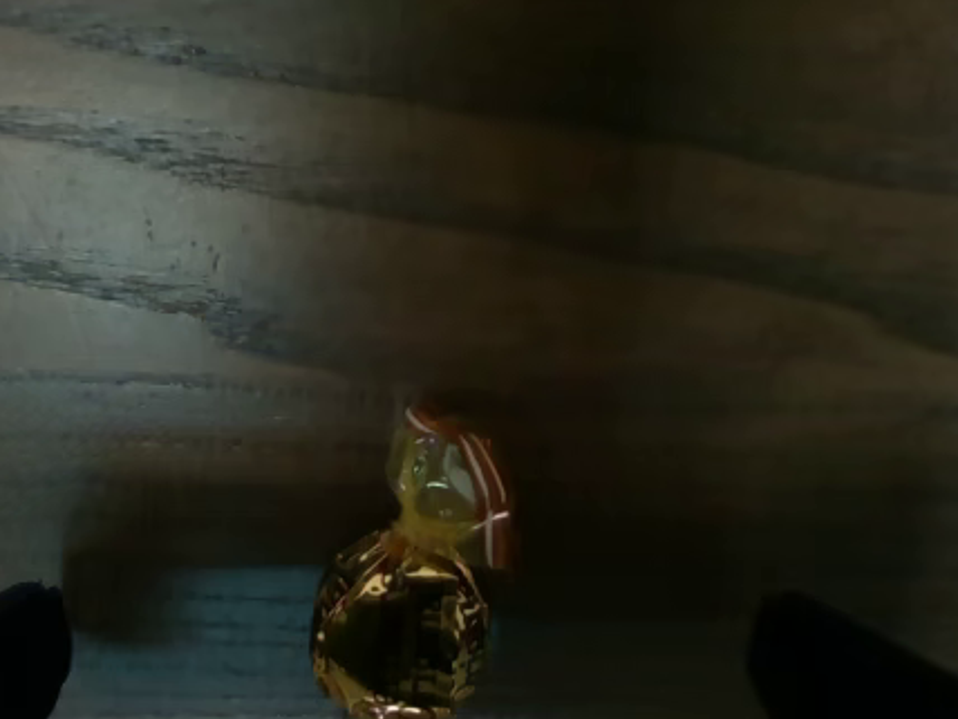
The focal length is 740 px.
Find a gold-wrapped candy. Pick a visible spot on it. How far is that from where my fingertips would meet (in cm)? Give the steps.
Where the fingertips would meet: pixel (418, 591), depth: about 9.9 cm
Gold-wrapped candy: pixel (404, 614), depth: about 8.8 cm
Ahead = object depth - fingertip depth = 8.8 - 9.9 = -1.1 cm
Right of the fingertips: about -0.2 cm
Down from the fingertips: about -0.1 cm
Distance = sqrt(ahead^2 + right^2 + down^2) = sqrt((-1.1)^2 + (-0.2)^2 + (-0.1)^2) = 1.1 cm
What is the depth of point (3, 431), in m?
0.096
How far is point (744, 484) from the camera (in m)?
0.101
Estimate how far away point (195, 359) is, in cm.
9.5
